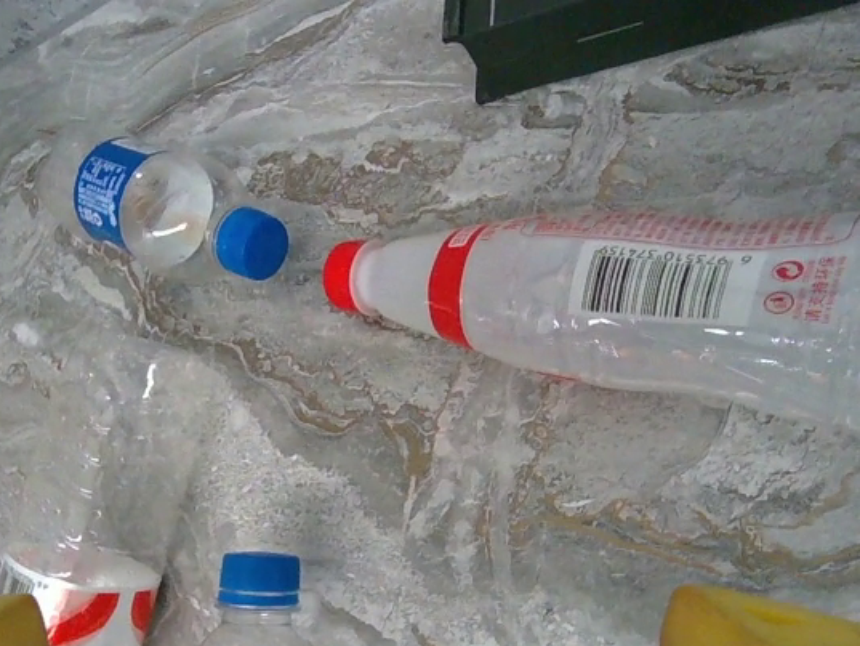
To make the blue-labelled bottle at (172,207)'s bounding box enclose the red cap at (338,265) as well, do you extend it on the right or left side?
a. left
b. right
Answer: b
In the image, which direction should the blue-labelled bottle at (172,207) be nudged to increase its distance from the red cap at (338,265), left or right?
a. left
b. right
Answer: a
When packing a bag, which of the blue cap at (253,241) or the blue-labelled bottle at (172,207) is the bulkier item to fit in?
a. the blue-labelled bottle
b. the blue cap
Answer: a
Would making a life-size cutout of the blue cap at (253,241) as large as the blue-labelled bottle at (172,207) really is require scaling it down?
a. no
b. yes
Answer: a
